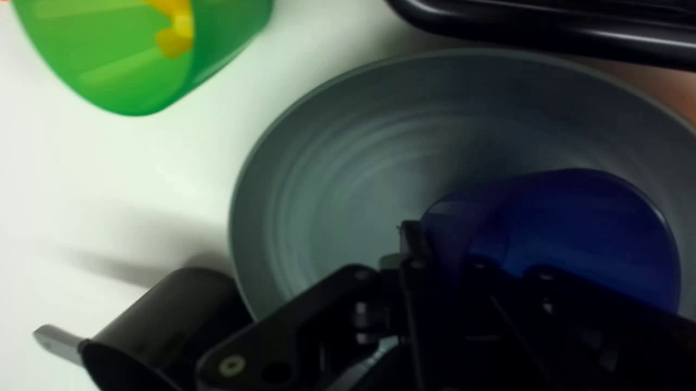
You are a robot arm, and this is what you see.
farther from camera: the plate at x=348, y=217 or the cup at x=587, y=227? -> the plate
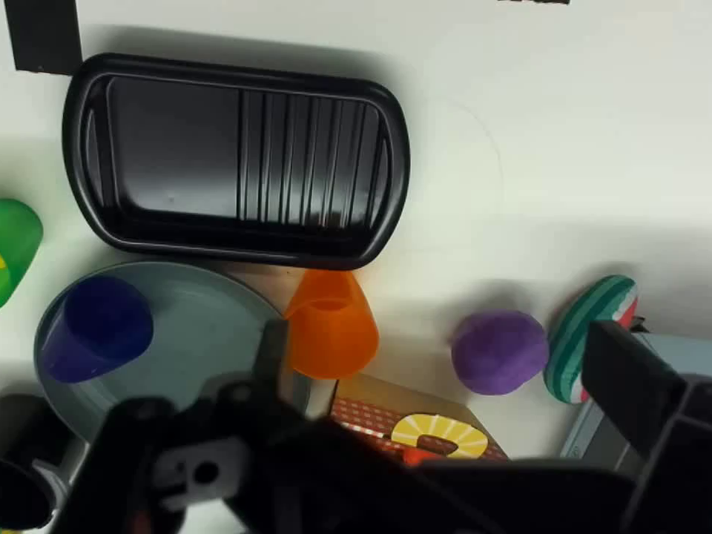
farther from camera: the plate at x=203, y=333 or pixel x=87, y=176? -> the plate at x=203, y=333
